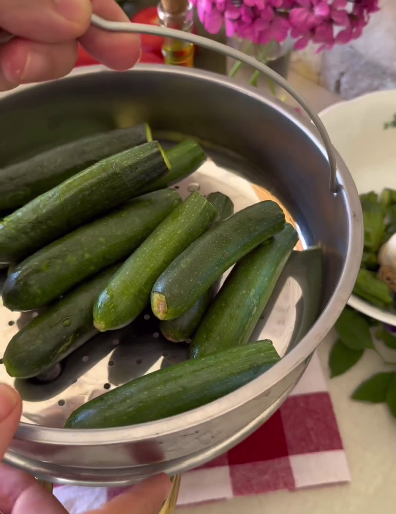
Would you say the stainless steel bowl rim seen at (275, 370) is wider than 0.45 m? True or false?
false
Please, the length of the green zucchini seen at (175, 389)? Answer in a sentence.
I'd put the green zucchini seen at (175, 389) at 0.130 m.
